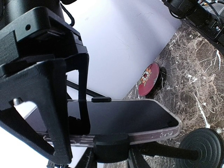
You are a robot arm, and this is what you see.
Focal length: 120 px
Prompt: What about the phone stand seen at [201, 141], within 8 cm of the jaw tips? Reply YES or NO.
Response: NO

